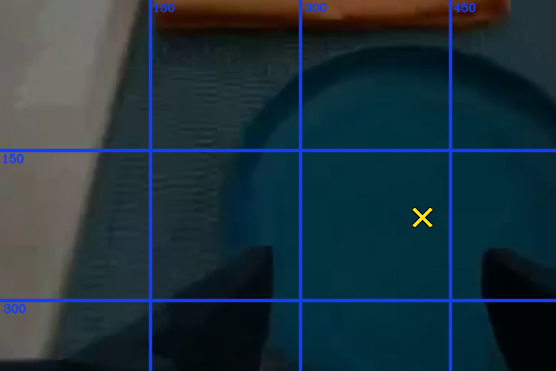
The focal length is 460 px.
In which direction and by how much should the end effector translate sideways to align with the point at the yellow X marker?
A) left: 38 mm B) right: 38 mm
B) right: 38 mm
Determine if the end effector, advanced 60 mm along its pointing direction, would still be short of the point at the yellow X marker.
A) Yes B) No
A) Yes
